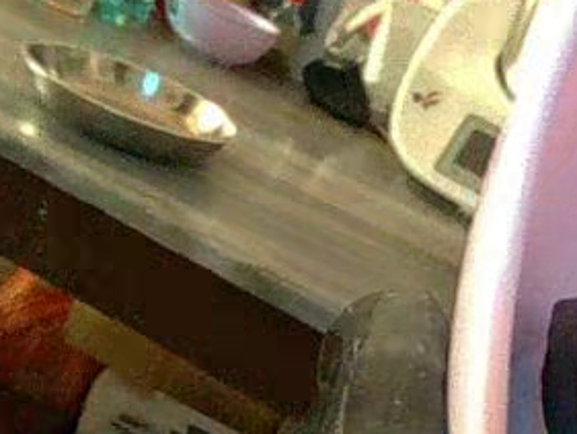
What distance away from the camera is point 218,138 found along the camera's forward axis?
0.610 meters

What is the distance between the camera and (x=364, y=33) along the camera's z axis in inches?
42.96

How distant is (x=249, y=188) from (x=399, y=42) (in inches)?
19.77

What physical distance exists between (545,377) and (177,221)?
43.9 centimetres

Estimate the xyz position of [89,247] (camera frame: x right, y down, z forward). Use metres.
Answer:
(-0.118, 0.020, 0.524)

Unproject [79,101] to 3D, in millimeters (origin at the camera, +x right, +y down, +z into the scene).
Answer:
(-128, -70, 548)

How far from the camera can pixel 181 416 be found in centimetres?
105.4

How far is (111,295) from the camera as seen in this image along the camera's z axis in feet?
1.741

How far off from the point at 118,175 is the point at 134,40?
0.438 metres

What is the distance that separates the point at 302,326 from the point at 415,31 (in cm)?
67.6

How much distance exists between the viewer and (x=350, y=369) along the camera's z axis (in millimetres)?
72

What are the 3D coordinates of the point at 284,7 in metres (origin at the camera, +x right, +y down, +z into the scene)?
(-0.002, -0.264, 1.094)

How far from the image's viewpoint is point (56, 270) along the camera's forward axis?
54.3cm

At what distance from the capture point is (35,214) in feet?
1.745

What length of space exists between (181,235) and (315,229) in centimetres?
13.9

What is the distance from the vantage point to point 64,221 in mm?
525

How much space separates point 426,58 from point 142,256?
1.604 ft

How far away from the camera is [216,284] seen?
1.608 ft
